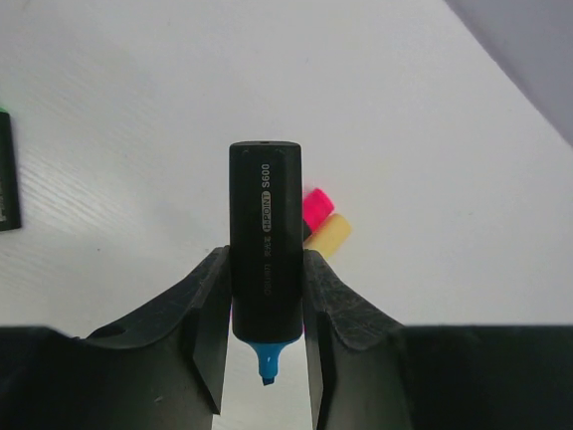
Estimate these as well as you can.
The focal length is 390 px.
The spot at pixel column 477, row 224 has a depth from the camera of 448 millimeters.
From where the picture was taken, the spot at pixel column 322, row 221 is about 338 millimeters away.
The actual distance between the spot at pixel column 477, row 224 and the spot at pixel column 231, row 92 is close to 316 millimeters.
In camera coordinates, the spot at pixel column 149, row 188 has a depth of 286 millimeters.
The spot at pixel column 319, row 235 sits 333 millimeters from the camera.
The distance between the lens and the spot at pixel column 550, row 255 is 510 millimeters.
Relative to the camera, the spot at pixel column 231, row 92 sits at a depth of 319 millimeters.
